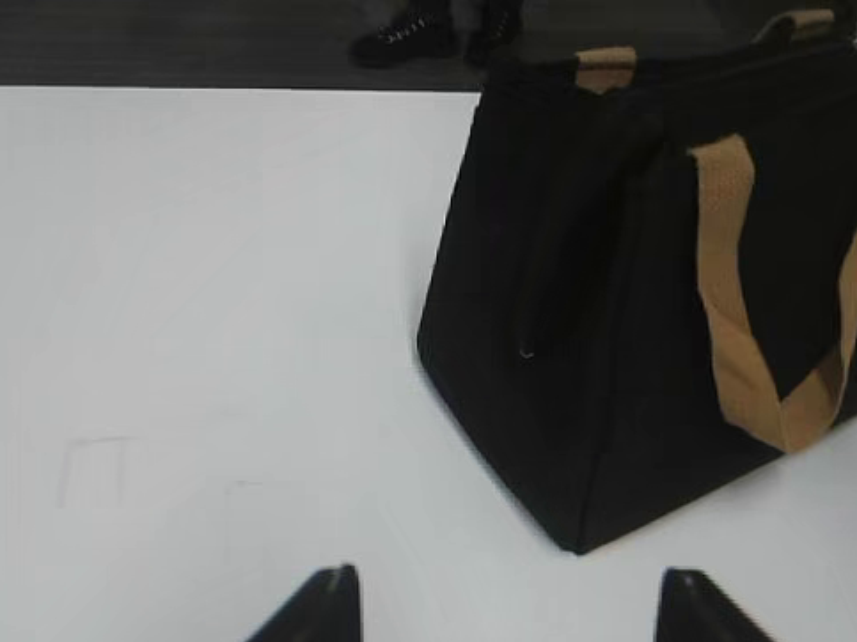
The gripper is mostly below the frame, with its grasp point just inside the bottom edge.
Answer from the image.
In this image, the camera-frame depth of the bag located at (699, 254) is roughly 309 mm.
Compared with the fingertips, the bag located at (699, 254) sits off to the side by 69 mm to the right.
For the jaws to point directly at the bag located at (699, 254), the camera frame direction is up.
